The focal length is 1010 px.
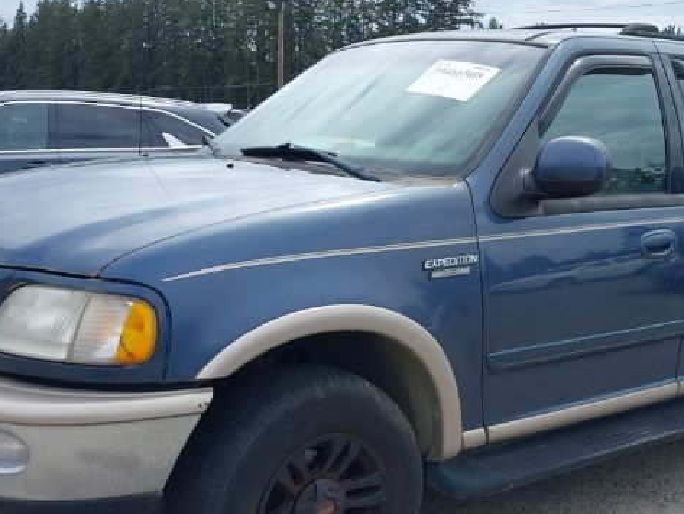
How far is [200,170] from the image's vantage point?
11.7ft

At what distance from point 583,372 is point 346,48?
1875 millimetres

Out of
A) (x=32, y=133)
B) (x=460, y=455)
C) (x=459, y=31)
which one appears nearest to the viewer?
(x=460, y=455)

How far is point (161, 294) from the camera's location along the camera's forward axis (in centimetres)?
257

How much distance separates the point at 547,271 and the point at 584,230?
25cm

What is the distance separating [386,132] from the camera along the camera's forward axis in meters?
3.63

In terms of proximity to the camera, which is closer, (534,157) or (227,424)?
(227,424)

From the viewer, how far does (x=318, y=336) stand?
9.95 ft

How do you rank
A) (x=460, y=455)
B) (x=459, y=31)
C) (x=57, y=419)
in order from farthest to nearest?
(x=459, y=31) → (x=460, y=455) → (x=57, y=419)

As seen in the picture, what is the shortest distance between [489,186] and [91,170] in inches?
55.6

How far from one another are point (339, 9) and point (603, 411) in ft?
246

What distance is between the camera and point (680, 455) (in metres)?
4.83

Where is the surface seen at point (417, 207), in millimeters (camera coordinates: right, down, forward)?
(230, -149, 3103)

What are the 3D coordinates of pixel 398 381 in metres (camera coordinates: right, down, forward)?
(0.18, 0.40, 3.22)

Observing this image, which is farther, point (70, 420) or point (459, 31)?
point (459, 31)

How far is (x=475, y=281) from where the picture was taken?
10.4 feet

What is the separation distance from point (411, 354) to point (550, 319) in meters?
0.59

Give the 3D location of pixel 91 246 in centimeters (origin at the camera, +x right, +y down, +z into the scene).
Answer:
(-65, -2, 267)

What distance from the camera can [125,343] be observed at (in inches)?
101

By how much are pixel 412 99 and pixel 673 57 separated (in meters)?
1.18

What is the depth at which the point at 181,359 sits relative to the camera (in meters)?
2.58

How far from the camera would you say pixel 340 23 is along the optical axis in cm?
7608

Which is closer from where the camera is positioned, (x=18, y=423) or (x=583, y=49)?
(x=18, y=423)
